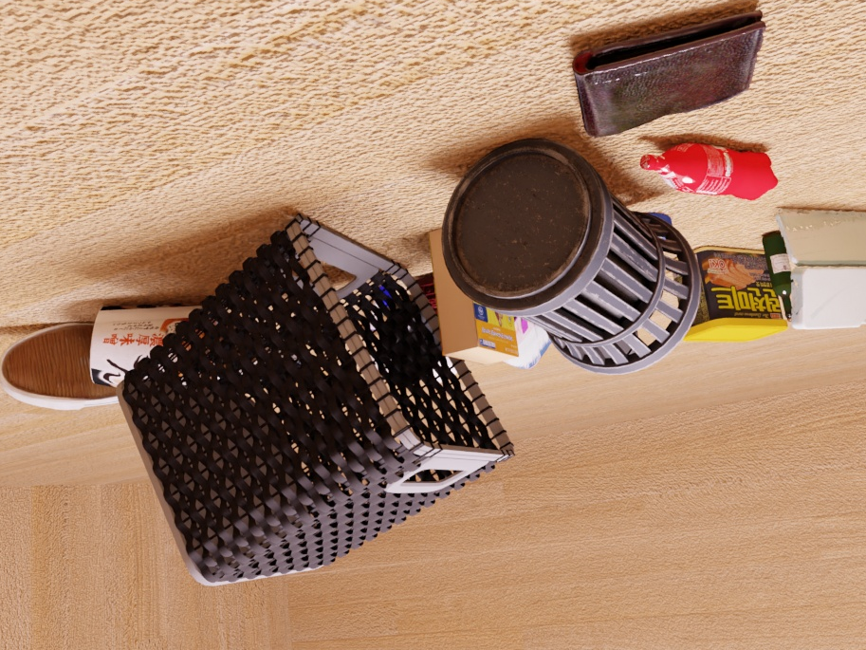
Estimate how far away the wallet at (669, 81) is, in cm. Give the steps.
Endpoints: (577, 94), (760, 48)
Physical size ~ 12.7 cm
Size in pixels = sqrt((760 - 577)**2 + (94 - 48)**2) = 189 px
Focal length ~ 870 px
Depth = focal length * physical size / size in pixels = 870 * 12.7 / 189 = 58.5 cm
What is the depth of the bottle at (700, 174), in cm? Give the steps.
Endpoints: (639, 162), (777, 179)
Physical size ~ 11.8 cm
Size in pixels = sqrt((777 - 639)**2 + (179 - 162)**2) = 139 px
Depth = focal length * physical size / size in pixels = 870 * 11.8 / 139 = 73.9 cm
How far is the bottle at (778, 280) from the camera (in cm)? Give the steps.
Endpoints: (770, 231), (790, 319)
Physical size ~ 10.4 cm
Size in pixels = sqrt((790 - 770)**2 + (319 - 231)**2) = 90 px
Depth = focal length * physical size / size in pixels = 870 * 10.4 / 90 = 100.5 cm
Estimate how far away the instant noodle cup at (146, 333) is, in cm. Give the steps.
Endpoints: (95, 383), (178, 306)
Physical size ~ 12.8 cm
Size in pixels = sqrt((178 - 95)**2 + (383 - 306)**2) = 113 px
Depth = focal length * physical size / size in pixels = 870 * 12.8 / 113 = 98.5 cm
